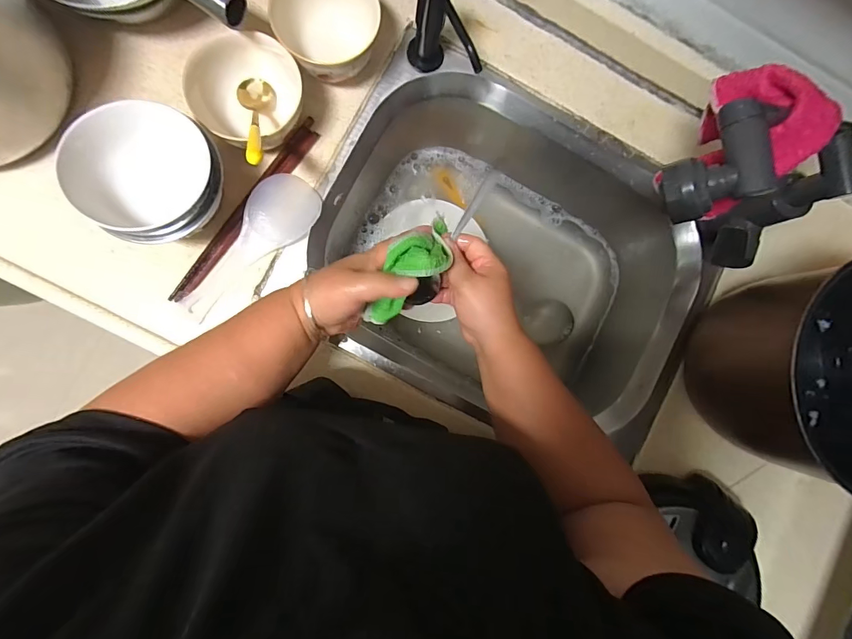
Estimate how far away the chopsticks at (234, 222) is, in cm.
45.3
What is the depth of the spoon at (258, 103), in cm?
40.4
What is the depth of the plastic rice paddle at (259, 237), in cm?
45.2
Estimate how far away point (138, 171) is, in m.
0.362
